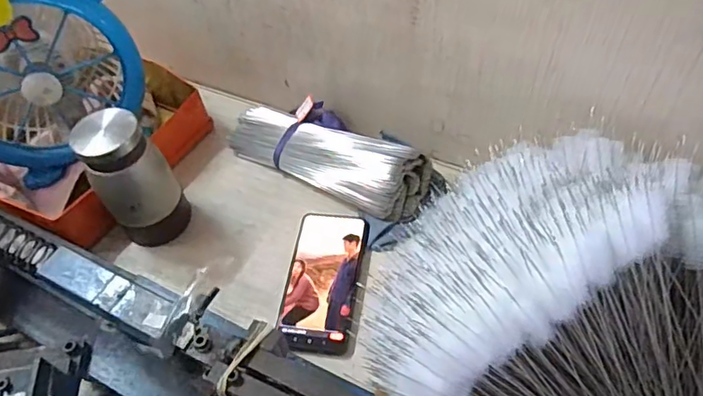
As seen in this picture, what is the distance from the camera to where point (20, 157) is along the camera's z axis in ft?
2.165

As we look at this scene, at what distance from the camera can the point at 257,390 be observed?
337 mm

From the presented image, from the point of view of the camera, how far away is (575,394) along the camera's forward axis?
16.24 inches

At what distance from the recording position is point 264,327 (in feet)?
1.190

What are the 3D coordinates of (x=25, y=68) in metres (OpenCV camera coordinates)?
(-0.386, -0.153, 0.610)

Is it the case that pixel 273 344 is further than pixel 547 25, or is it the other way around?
pixel 547 25

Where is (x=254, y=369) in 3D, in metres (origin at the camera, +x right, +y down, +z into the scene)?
(-0.065, 0.115, 0.346)

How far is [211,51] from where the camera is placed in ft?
2.477

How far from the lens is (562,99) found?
521 mm

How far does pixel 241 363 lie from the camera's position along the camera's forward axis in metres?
0.348

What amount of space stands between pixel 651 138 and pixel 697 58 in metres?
0.084

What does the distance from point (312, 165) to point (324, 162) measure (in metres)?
0.016

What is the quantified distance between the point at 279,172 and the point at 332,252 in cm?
15.1

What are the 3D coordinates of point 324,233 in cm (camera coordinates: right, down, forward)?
(-3.0, 4.1, 59.0)

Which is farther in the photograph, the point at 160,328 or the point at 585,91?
the point at 585,91

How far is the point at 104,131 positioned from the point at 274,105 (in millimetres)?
279

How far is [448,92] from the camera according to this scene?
585mm

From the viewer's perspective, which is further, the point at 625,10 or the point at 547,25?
the point at 547,25

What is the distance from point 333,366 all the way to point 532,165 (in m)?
0.272

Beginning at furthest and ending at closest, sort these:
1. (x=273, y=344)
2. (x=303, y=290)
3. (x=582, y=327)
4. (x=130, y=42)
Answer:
(x=130, y=42) → (x=303, y=290) → (x=582, y=327) → (x=273, y=344)

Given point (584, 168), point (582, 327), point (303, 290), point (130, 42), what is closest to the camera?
point (582, 327)

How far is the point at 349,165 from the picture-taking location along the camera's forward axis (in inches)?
25.21

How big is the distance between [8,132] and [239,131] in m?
0.312
